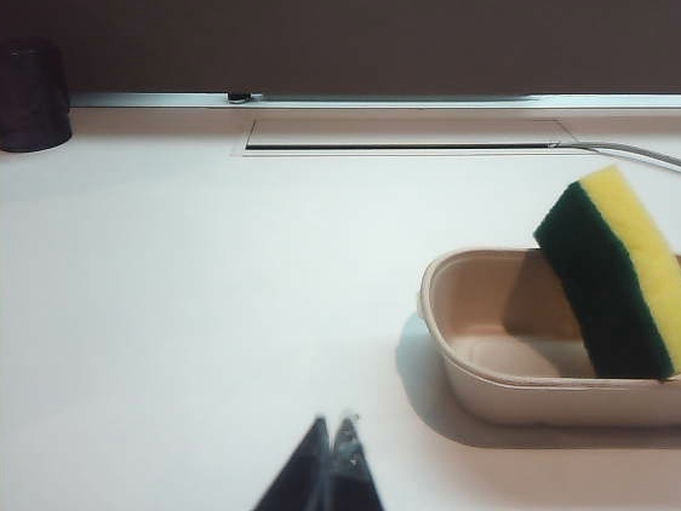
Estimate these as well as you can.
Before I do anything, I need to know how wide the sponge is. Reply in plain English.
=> Just about 63 millimeters.
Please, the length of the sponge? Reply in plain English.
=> Probably 103 millimeters.
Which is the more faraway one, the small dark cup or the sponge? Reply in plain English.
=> It's the small dark cup.
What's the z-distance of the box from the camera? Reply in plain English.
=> 330 millimeters.
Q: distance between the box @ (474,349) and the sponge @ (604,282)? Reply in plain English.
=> Best guess: 90 millimeters.
